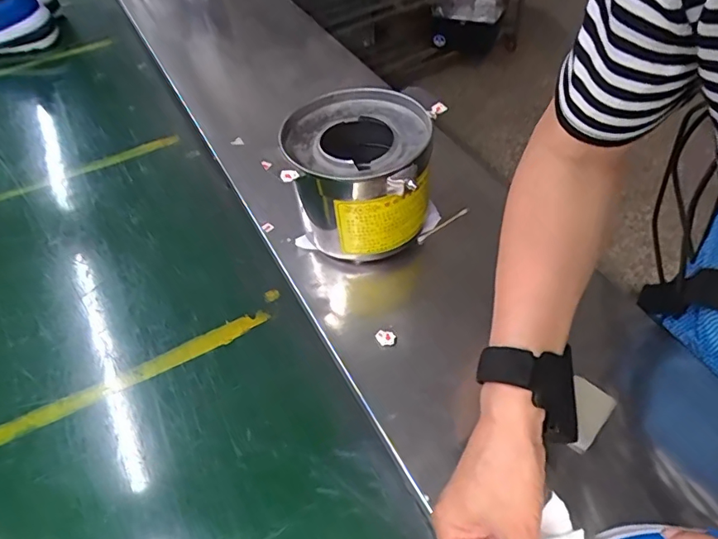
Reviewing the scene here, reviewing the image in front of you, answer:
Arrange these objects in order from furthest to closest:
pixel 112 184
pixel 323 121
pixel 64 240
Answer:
pixel 112 184
pixel 64 240
pixel 323 121

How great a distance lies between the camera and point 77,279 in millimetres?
554

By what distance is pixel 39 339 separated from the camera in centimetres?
50.6

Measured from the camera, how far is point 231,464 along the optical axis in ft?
1.395

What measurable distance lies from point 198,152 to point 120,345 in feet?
0.979

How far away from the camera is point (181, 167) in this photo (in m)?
0.667

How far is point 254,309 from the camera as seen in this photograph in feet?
1.700

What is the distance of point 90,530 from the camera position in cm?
39.4

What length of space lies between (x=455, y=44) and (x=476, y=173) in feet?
5.094

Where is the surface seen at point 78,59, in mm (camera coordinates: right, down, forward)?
(-454, -340, 818)

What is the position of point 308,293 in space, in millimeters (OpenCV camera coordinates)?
(-49, 24, 492)

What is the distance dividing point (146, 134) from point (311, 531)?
603mm

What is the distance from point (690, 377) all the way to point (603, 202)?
0.225 meters

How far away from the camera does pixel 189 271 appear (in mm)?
547

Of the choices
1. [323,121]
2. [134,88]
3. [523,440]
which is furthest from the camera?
[134,88]

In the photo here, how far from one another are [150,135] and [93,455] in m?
0.484

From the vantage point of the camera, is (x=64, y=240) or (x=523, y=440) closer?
(x=523, y=440)

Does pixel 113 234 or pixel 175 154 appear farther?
pixel 175 154

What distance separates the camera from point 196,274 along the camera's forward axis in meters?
0.543

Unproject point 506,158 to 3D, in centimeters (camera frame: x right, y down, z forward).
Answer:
(49.9, -37.6, 171.1)

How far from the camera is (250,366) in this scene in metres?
0.479

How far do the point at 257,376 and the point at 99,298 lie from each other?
20.5 cm

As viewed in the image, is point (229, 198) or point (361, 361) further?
point (229, 198)
